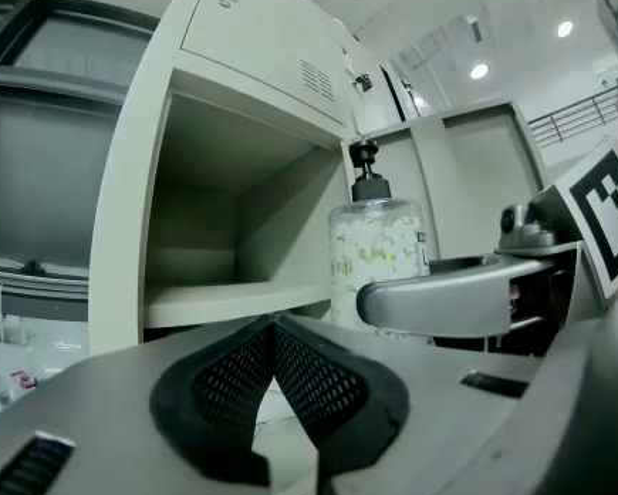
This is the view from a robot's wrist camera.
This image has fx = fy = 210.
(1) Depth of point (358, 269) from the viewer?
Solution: 130 mm
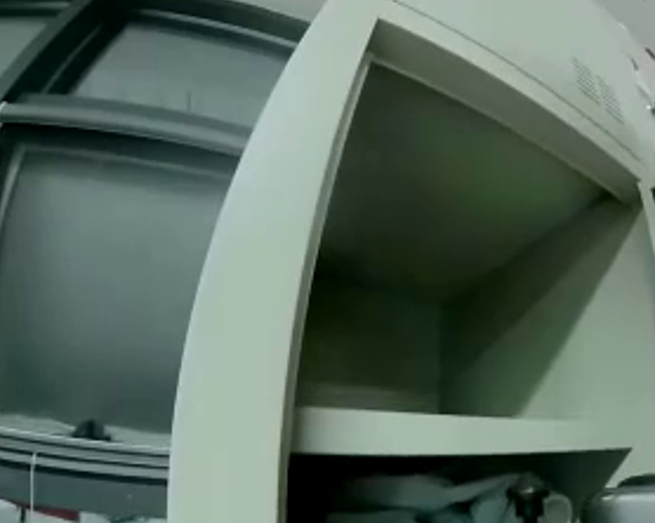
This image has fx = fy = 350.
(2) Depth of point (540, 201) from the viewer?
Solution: 318 mm
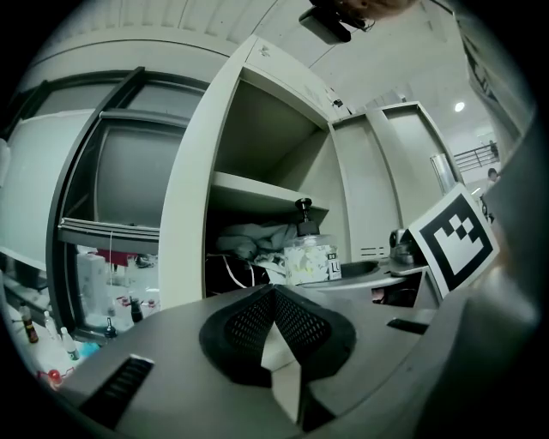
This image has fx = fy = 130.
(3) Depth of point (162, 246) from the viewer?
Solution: 69 mm
